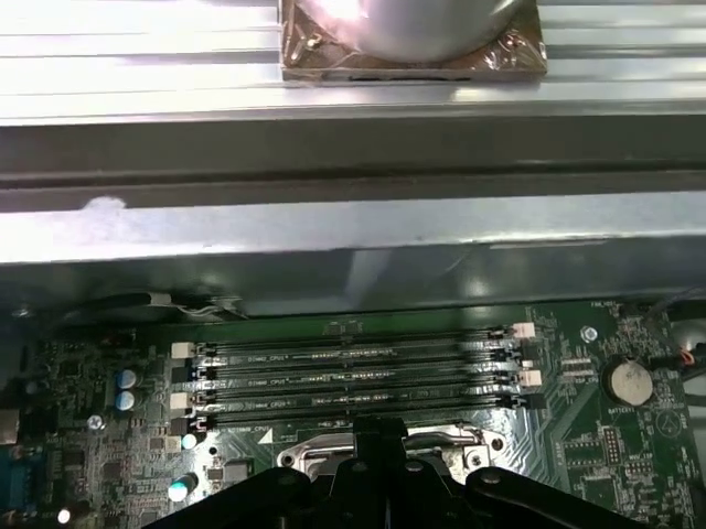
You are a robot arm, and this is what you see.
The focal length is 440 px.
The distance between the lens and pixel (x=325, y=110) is 257mm.
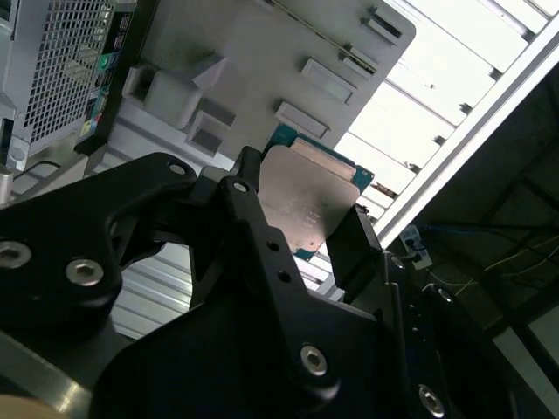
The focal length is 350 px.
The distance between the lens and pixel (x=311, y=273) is 474mm.
